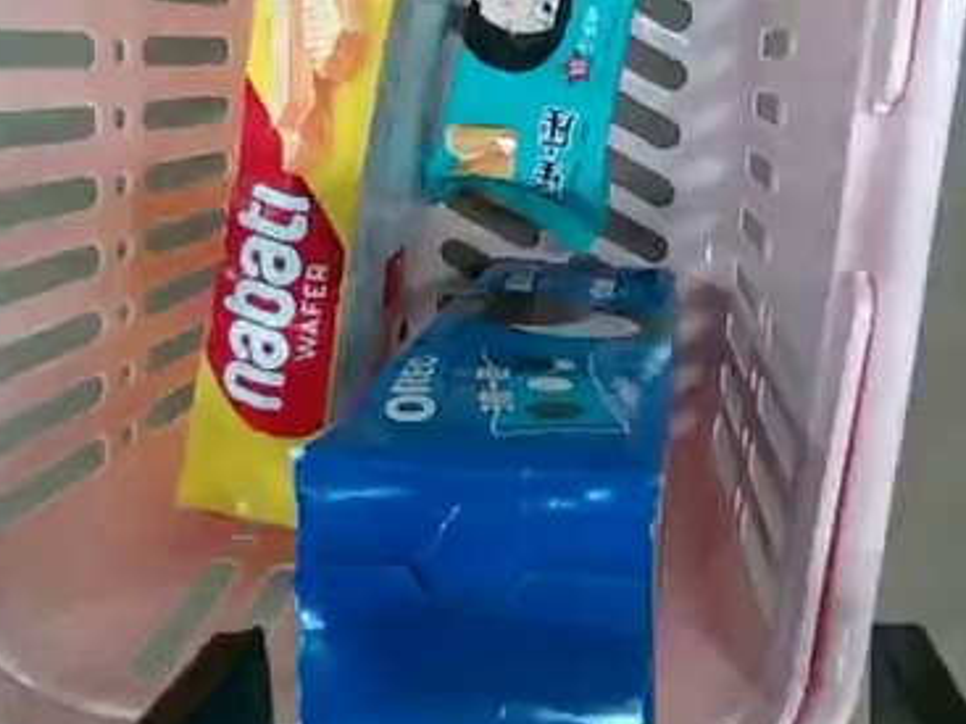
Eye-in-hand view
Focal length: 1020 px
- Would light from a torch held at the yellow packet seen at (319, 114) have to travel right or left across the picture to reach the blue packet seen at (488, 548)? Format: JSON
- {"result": "right"}
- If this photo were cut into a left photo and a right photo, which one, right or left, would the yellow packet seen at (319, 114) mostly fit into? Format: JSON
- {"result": "left"}
